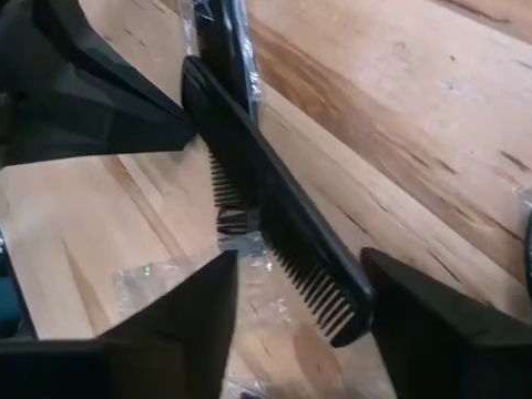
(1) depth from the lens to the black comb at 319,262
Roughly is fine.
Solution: 100 mm.
